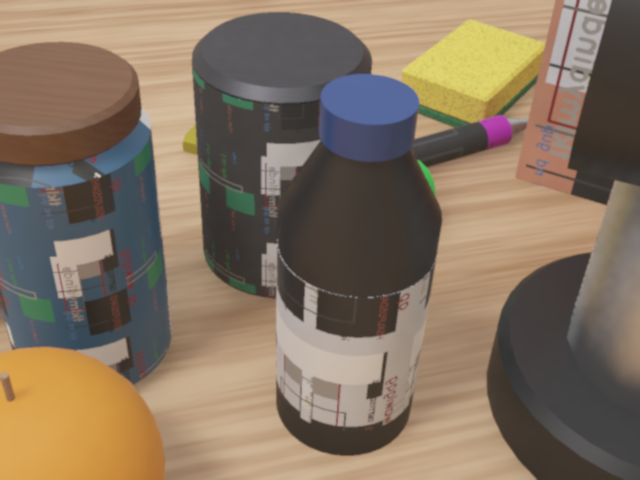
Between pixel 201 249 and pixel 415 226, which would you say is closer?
pixel 415 226

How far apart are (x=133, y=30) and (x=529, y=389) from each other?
1.316 feet

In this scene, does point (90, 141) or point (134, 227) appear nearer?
point (90, 141)

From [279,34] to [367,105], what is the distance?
0.115m

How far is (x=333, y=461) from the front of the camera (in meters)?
0.328

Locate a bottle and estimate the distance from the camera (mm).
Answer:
(355,271), 269 mm

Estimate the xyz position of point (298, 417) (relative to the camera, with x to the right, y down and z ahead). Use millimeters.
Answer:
(-8, 67, 326)

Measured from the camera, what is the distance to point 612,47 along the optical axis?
0.222 metres

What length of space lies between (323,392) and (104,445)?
0.087 meters

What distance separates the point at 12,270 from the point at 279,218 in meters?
0.097

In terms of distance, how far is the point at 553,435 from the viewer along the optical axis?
30.3cm

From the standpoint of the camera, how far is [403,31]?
610mm

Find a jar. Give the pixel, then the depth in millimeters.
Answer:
(80, 209), 282 millimeters

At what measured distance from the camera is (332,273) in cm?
27.1

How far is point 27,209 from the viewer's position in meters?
0.279

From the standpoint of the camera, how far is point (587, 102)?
23.2 centimetres

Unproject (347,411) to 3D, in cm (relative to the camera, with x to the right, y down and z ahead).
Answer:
(1.0, 6.2, 31.2)

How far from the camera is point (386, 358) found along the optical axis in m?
0.298

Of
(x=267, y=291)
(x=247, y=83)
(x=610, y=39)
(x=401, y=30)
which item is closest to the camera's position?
(x=610, y=39)
